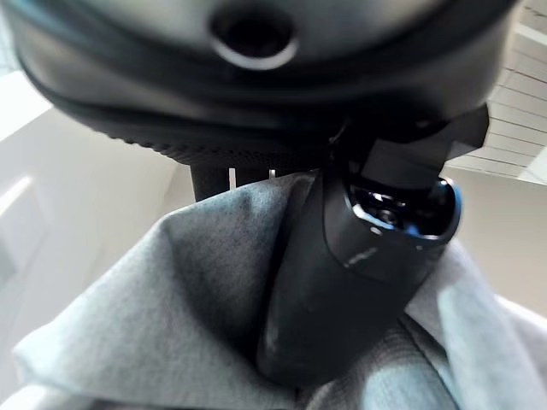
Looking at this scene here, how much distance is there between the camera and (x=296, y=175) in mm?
83

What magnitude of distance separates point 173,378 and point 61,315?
0.035 metres

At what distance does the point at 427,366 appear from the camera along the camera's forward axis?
7.5 cm

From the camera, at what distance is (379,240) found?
0.202 ft

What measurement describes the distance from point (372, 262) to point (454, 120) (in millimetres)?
39

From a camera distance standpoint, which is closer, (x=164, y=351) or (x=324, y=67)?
(x=324, y=67)

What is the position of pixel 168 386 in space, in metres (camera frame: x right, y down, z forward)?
(-0.032, 0.047, 0.071)

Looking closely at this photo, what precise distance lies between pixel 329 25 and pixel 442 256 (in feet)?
0.200

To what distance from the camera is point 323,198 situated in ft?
0.226

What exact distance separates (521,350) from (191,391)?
0.286 feet

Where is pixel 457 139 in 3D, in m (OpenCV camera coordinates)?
(0.042, -0.018, 0.063)

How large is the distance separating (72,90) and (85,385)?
6.6 centimetres

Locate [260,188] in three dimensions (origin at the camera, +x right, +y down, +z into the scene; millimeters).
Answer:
(-8, -8, 77)

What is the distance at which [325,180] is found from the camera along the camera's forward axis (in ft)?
0.230

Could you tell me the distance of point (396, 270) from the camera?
0.215 ft

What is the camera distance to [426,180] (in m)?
0.067

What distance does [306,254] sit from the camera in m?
0.072

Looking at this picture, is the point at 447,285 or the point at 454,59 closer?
the point at 454,59

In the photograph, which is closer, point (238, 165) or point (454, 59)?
point (454, 59)

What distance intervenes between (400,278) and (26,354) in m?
0.096

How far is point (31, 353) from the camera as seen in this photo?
64mm
